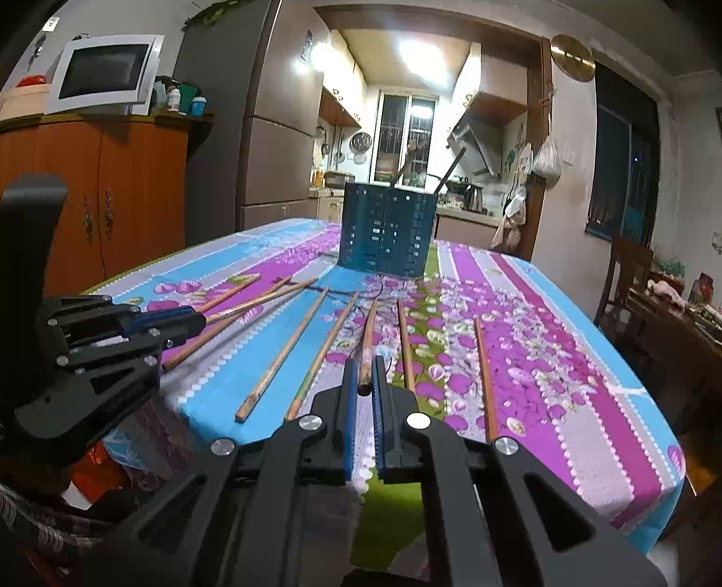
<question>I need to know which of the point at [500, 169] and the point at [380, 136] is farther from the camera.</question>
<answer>point at [380, 136]</answer>
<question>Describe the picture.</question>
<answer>Black gripper jaws reach toward chopsticks spread on a floral tablecloth, with a dark teal holder behind them and a kitchen in the background.</answer>
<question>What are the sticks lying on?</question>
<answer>A table with a floral striped cloth</answer>
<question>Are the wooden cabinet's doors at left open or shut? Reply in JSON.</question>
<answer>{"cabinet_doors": "shut"}</answer>
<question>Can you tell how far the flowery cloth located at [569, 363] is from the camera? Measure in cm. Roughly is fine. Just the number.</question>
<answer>25</answer>
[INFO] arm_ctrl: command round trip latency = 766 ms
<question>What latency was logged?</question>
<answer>766 ms</answer>
